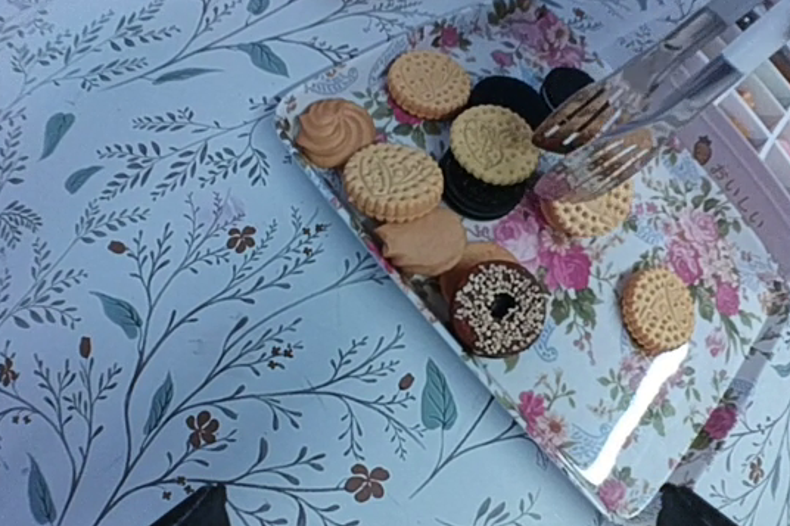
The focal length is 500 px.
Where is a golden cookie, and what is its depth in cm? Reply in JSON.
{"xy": [392, 181], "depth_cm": 22.9}
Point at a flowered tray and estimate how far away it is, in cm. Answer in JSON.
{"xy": [615, 413], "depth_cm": 24.2}
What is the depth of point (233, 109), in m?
0.247
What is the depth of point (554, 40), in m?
0.321
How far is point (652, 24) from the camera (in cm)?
37.4
